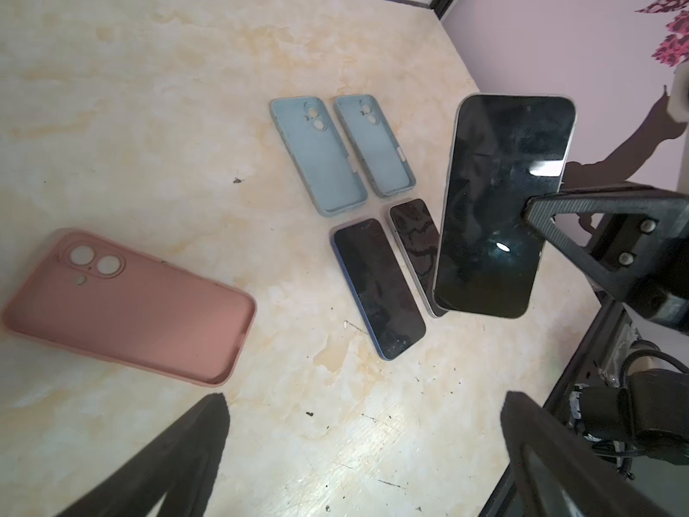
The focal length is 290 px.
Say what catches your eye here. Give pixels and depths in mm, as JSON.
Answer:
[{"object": "pink phone case", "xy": [137, 313], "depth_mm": 241}]

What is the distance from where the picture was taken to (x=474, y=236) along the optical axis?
0.20 m

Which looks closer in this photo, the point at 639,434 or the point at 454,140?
the point at 454,140

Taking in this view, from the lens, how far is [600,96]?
51.4 cm

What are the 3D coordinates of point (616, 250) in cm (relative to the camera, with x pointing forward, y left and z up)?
(17.2, -17.2, 0.5)

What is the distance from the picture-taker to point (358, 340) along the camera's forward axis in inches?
12.34

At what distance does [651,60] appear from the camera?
450mm

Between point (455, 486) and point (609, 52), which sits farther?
point (609, 52)

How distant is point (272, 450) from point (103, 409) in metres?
0.12

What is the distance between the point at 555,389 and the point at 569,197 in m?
0.38

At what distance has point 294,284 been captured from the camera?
0.992ft

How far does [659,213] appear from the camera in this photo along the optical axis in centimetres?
15.1

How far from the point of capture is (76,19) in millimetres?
288

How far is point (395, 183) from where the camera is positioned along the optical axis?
40.7 centimetres

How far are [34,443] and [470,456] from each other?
0.38 meters

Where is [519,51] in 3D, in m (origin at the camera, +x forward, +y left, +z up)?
(0.591, -0.382, 0.423)

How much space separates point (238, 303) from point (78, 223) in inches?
5.28

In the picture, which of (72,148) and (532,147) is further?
(72,148)
